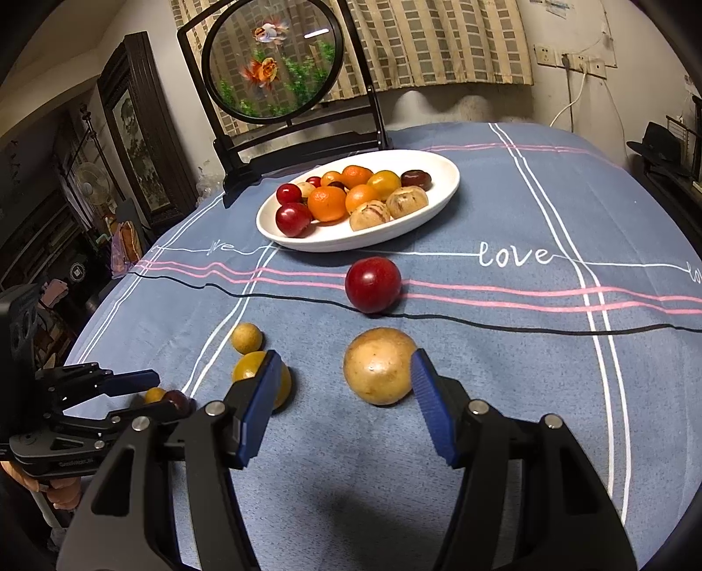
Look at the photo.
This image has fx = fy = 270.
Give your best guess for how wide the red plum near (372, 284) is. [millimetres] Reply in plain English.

The estimated width of the red plum near (372, 284) is 41 mm.

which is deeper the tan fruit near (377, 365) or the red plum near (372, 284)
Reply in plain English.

Comparing the tan fruit near (377, 365) with the red plum near (372, 284), the object at greater depth is the red plum.

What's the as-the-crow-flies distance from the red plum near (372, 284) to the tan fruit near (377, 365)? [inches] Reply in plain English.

The 3D distance between the red plum near (372, 284) and the tan fruit near (377, 365) comes to 2.5 in.

